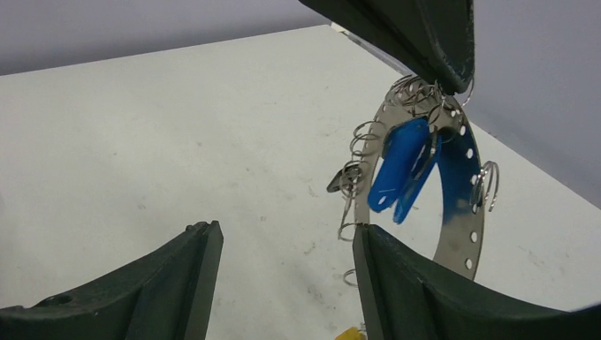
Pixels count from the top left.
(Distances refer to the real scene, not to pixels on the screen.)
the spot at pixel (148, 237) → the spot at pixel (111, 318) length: 32.9 centimetres
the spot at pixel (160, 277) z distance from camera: 8.8 centimetres
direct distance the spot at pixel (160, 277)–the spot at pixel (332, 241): 34.0 centimetres
